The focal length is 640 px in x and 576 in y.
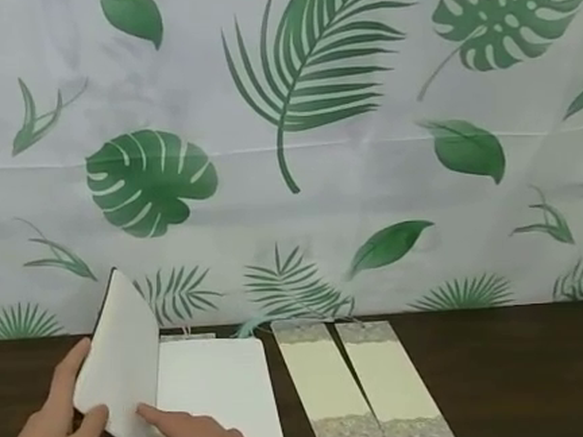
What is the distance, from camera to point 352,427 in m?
0.706

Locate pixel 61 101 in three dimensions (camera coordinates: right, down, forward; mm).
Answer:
(-237, -137, 647)

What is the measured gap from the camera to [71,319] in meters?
0.792

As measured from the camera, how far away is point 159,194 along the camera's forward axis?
28.69 inches

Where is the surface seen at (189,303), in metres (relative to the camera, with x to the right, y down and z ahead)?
(-0.130, 0.122, 0.822)

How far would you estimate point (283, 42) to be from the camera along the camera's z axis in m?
0.672

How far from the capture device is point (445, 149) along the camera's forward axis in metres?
0.781

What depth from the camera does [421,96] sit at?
29.04 inches

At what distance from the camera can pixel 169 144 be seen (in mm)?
702

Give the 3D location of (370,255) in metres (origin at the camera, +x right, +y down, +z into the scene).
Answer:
(0.095, 0.053, 0.846)

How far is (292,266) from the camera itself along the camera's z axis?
0.833 m

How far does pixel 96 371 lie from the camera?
0.578 m
